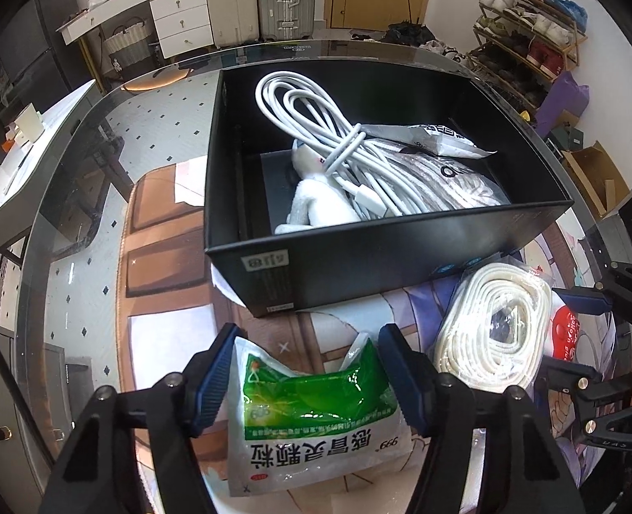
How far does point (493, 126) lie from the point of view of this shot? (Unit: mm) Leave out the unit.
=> 129
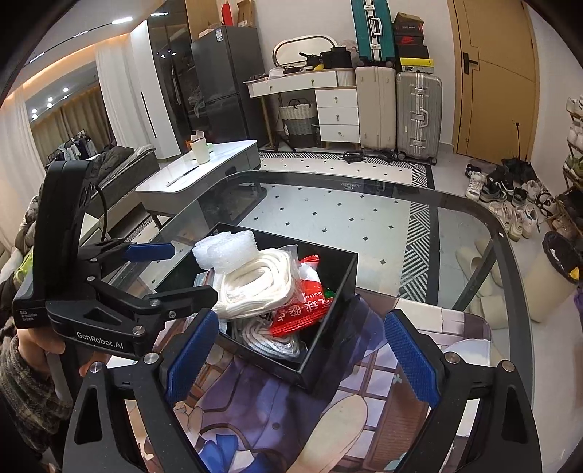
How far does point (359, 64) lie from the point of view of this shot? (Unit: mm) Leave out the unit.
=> 1203
